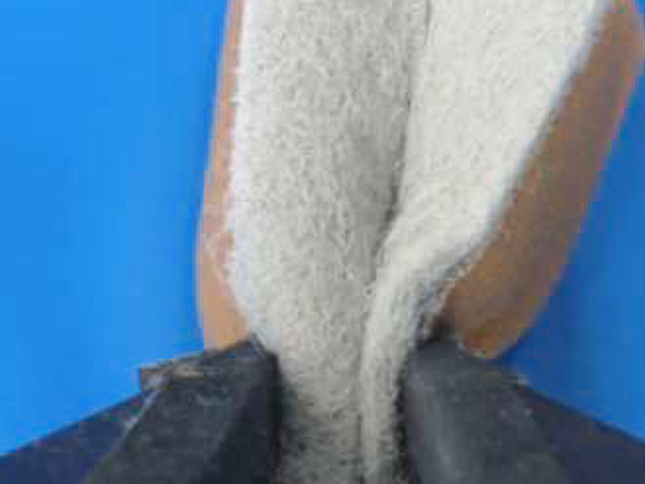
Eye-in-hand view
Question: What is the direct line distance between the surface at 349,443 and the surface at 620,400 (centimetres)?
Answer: 4.1 cm.

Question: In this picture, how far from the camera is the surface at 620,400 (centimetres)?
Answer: 16.5 cm.

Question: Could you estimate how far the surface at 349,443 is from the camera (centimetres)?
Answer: 14.5 cm.

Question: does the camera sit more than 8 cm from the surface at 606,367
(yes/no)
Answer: Yes.

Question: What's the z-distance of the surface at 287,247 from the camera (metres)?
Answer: 0.143 m.

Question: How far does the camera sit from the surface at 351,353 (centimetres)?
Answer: 14.2 cm.

